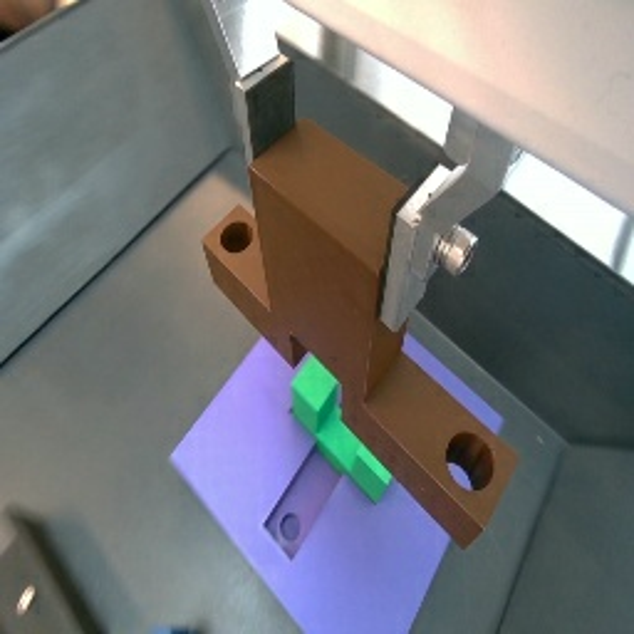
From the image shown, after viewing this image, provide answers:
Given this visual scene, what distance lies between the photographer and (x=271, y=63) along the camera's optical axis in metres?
0.138

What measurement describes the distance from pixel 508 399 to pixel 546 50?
446 millimetres

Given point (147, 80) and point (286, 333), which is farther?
point (147, 80)

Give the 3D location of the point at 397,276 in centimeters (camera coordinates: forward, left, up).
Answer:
(11.7, -2.6, 0.9)

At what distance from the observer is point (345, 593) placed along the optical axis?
0.320 m

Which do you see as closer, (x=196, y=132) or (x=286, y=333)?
(x=286, y=333)

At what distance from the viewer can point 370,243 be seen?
4.87 inches

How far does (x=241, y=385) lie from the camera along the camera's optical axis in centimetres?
38.9

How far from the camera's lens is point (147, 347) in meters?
0.462

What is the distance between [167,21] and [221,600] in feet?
1.808

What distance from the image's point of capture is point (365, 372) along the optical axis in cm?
15.8

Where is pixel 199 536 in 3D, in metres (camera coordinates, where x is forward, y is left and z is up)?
(0.384, 0.111, -0.165)

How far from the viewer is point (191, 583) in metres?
0.368

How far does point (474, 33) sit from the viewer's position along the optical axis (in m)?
0.065

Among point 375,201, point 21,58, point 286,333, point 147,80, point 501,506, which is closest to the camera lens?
point 375,201

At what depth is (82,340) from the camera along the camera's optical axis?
46.3 cm

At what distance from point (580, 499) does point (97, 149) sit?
625 millimetres

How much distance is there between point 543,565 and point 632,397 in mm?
148

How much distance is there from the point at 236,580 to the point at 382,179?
339mm

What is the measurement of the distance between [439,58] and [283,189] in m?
0.075

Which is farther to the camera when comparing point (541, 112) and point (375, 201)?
point (375, 201)

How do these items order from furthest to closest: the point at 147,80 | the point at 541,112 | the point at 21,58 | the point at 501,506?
the point at 147,80 > the point at 21,58 > the point at 501,506 > the point at 541,112

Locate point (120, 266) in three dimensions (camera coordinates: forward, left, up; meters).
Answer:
(0.505, 0.249, 0.050)
